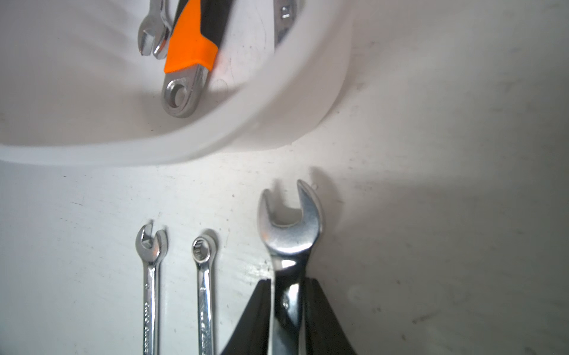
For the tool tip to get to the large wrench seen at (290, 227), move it 0 inches right, 1 inch up and 0 inches forward.
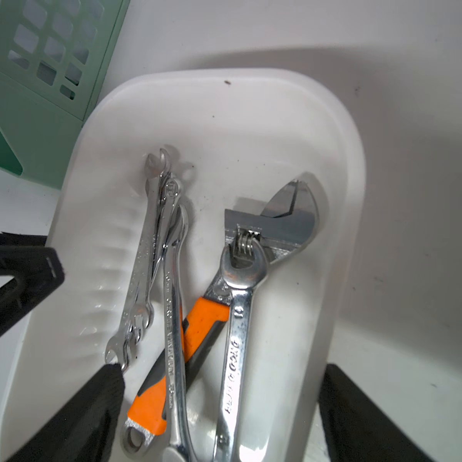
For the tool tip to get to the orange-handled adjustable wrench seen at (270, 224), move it 1 inch right, 1 inch up and 3 inches forward.
